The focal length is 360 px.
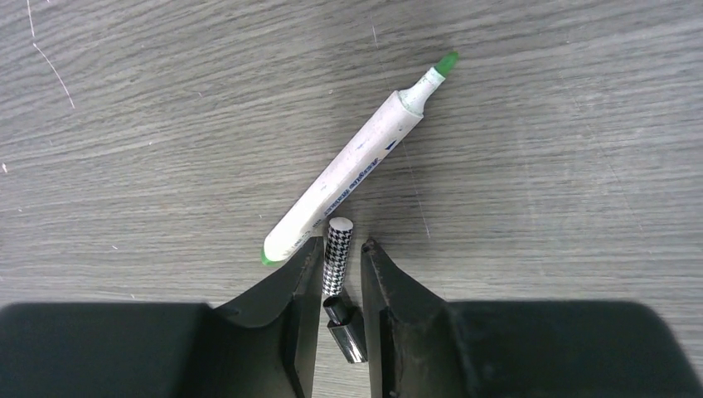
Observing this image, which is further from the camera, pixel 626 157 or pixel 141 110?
pixel 141 110

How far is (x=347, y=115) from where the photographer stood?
12.8 cm

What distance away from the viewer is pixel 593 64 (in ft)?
0.329

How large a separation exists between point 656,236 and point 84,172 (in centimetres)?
24.6

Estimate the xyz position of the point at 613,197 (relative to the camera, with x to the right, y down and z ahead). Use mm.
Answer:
(85, -2, 114)

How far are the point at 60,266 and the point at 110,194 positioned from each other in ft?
0.292

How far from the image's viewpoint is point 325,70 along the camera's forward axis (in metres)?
0.123

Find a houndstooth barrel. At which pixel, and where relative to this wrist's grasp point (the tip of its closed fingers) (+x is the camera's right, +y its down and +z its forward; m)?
(337, 257), offset (-0.001, 0.004, 0.000)

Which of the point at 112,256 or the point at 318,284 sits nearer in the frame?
the point at 318,284

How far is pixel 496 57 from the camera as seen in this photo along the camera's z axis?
0.349 ft

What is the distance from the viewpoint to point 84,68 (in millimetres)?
153

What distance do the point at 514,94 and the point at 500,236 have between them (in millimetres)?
51

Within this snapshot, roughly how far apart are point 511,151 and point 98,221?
0.687 ft

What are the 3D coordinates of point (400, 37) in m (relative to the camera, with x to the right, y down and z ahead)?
(0.017, -0.052, 0.112)

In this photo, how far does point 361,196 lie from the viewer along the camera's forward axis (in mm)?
141

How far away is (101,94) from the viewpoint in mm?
156

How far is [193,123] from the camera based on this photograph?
149mm

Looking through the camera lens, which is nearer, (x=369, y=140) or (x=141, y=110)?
(x=369, y=140)
